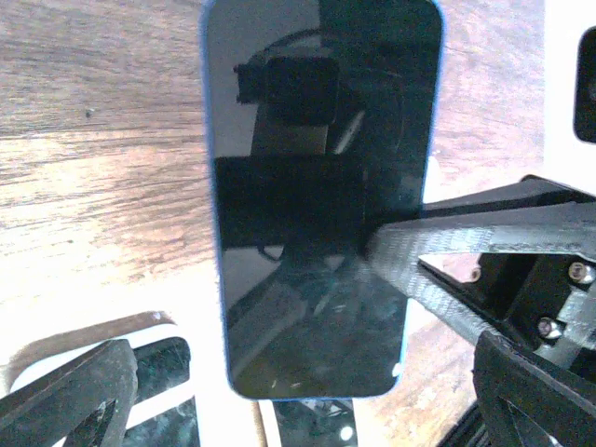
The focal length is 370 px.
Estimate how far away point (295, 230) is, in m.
0.124
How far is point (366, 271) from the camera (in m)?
0.131
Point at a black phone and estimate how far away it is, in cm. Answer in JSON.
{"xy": [321, 86], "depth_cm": 10.8}
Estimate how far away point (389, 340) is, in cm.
14.3
